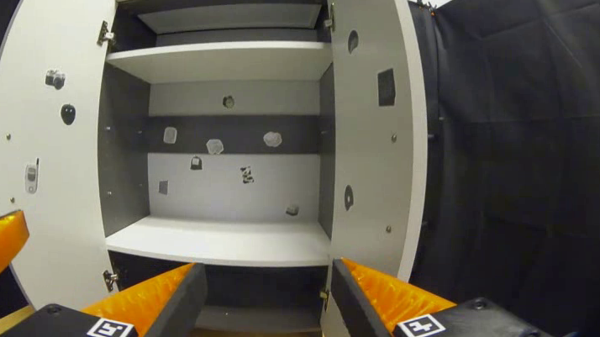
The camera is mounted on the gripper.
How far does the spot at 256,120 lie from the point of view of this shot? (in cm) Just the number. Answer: 72.3
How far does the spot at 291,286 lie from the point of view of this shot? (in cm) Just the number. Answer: 67.3
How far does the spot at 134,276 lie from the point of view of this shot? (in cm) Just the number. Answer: 54.6
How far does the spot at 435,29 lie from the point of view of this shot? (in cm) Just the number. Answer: 106.9
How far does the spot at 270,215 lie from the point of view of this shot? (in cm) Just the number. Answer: 74.9
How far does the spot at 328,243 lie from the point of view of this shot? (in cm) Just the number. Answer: 57.9
